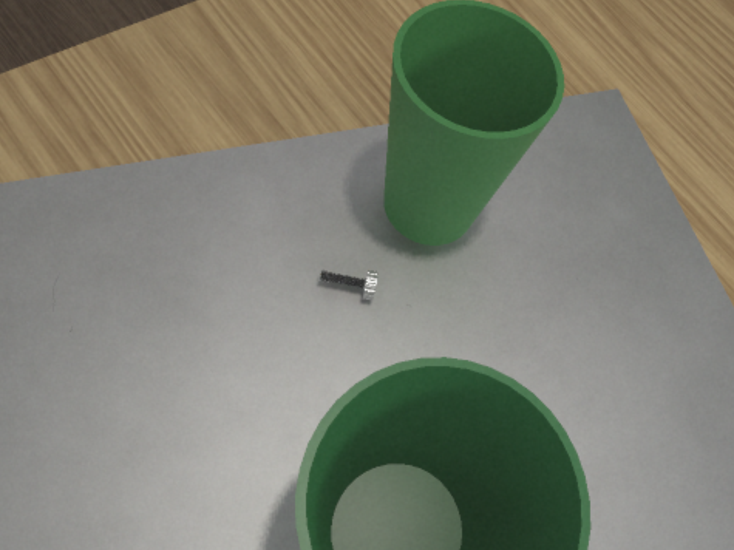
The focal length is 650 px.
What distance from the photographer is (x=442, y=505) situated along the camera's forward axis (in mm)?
279

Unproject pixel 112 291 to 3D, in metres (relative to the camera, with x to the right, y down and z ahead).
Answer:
(-0.116, 0.008, 0.312)

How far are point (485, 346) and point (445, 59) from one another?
0.136 m

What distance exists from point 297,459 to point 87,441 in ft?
0.286

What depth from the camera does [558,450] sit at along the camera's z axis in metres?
0.202

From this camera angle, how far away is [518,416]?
0.700ft

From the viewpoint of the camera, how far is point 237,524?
271mm

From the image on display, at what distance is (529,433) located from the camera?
214 millimetres

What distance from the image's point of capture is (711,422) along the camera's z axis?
0.316 metres

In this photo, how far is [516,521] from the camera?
0.229 meters

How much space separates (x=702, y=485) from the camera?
300 millimetres

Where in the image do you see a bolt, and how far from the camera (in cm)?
[354,281], 31.8 cm

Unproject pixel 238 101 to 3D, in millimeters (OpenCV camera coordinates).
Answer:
(-69, -94, 371)

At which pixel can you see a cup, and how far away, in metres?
(441,504), 0.280 metres
